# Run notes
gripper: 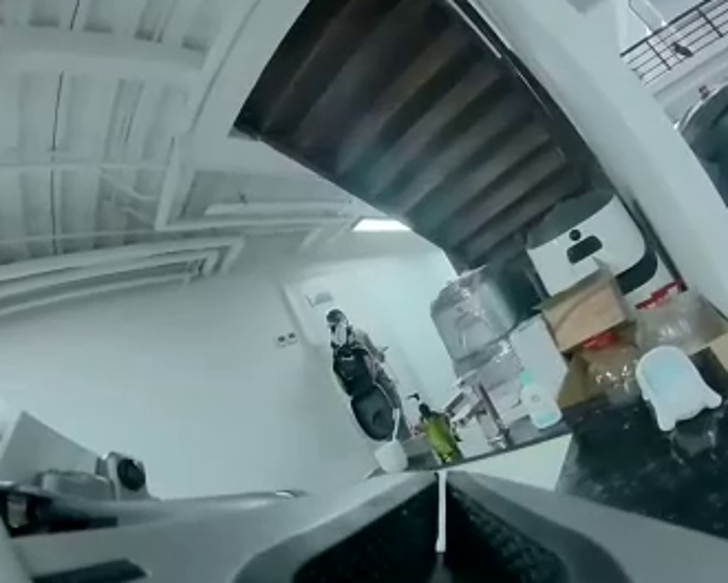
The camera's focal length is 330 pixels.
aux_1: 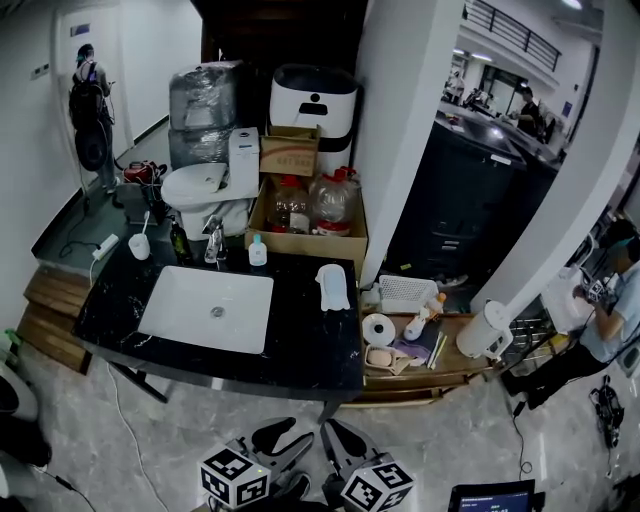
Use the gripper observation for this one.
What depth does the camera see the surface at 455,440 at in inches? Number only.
31.4
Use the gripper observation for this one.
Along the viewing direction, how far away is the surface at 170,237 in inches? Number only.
92.9
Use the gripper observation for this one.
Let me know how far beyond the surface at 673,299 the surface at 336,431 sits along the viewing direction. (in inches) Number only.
74.9
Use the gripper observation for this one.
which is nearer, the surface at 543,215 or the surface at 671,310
surface at 671,310
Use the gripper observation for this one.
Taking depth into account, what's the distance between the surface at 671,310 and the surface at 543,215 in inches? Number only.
67.1
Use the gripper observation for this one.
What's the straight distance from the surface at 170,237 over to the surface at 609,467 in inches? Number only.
107.6
